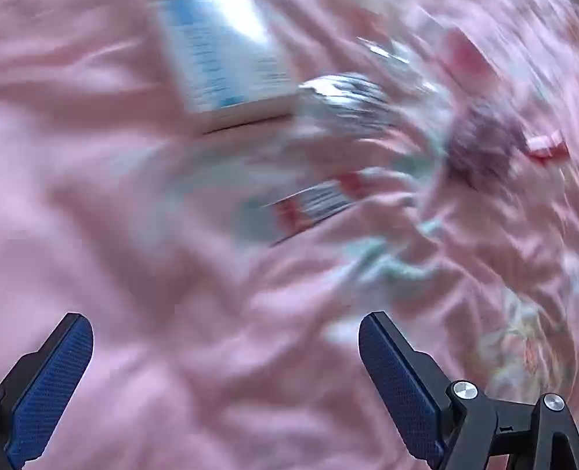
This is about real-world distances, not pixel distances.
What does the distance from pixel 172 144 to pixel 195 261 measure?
0.073 meters

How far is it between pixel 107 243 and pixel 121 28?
173 millimetres

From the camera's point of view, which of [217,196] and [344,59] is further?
[344,59]

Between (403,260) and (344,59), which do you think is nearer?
(403,260)

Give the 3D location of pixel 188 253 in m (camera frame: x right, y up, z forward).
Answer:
(-0.052, -0.010, 0.182)

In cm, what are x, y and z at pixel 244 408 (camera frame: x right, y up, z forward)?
(-1.9, -8.7, 16.3)

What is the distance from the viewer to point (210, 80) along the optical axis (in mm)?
209

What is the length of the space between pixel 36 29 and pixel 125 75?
0.315 ft

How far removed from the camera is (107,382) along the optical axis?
0.146 metres

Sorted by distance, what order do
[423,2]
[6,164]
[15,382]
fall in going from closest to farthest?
[15,382] → [6,164] → [423,2]

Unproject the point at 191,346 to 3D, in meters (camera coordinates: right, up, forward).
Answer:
(-0.047, -0.056, 0.166)

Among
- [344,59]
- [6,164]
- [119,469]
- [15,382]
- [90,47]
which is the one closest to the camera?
[15,382]

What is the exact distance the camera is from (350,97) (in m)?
0.255

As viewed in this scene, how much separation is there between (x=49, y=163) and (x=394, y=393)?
0.208 m

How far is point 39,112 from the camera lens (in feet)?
0.594

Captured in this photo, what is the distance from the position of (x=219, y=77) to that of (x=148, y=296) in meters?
0.143

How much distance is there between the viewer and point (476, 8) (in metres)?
0.434

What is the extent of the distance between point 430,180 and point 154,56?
222 mm

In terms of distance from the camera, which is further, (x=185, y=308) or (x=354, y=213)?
(x=354, y=213)

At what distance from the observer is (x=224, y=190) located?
0.199 meters

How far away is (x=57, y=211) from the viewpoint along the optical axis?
0.164 m

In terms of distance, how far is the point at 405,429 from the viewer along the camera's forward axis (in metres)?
0.079

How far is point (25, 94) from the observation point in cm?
18.1
